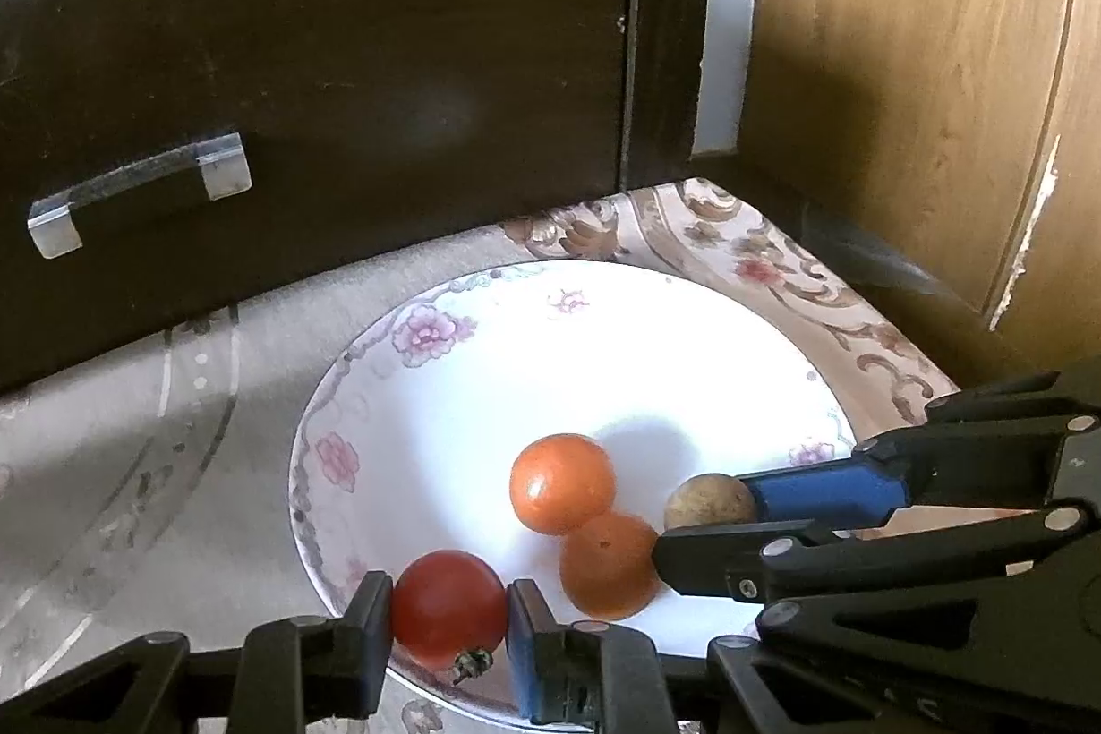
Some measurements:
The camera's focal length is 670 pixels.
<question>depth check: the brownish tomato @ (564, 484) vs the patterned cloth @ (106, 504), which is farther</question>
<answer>The patterned cloth.</answer>
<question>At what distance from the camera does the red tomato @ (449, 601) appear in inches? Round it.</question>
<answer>6 in.</answer>
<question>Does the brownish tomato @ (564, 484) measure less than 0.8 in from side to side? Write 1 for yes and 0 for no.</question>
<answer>0</answer>
